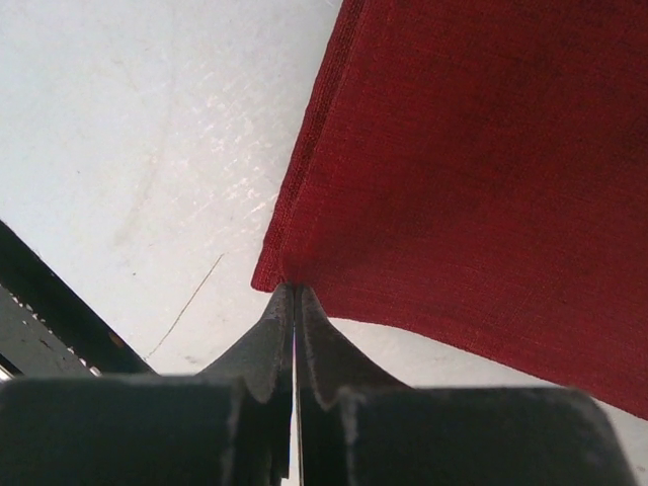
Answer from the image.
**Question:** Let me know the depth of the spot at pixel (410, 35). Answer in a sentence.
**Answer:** Along the camera's viewing axis, the spot at pixel (410, 35) is 126 mm out.

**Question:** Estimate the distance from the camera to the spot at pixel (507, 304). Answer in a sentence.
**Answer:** The range from the camera to the spot at pixel (507, 304) is 164 mm.

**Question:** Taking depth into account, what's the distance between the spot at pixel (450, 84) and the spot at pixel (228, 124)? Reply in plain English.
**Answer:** Straight-line distance, the spot at pixel (450, 84) to the spot at pixel (228, 124): 72 mm.

